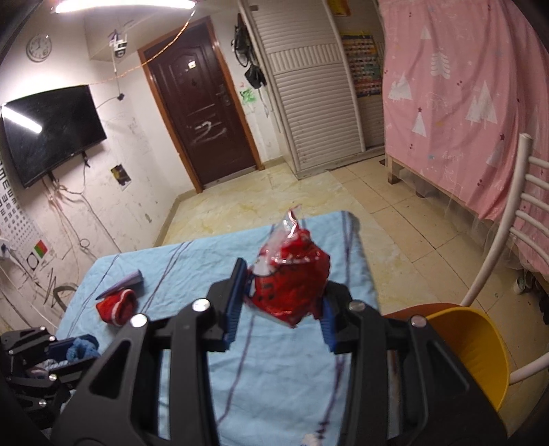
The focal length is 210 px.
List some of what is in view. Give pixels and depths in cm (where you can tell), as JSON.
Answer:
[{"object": "yellow bin", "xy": [477, 350]}, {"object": "pink tree-print curtain", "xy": [463, 89]}, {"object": "cloth", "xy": [192, 268], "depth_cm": 27.3}, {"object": "dark brown door", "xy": [202, 113], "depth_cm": 211.4}, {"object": "blue sock", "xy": [82, 347]}, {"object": "white slatted chair", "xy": [508, 220]}]

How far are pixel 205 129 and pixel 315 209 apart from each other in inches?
63.44

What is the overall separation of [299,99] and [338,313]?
187.9 cm

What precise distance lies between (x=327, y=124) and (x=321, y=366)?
6.422 ft

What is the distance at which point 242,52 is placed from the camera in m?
1.376

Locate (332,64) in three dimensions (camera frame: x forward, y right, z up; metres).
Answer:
(1.474, 0.481, 1.347)

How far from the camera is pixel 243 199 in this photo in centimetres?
206.3

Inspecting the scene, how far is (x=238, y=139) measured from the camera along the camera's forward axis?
7.672 feet

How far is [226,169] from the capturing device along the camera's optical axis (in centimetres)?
252.5

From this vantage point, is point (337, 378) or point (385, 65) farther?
point (385, 65)

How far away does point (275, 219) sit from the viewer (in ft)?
5.369

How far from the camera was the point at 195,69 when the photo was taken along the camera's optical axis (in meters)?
1.813

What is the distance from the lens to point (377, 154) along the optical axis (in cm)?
200.1

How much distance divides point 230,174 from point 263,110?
88.9 cm

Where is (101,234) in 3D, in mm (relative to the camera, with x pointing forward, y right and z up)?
(1075, -1216, -125)

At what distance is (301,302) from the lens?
0.276 ft

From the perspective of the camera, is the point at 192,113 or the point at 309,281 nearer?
the point at 309,281
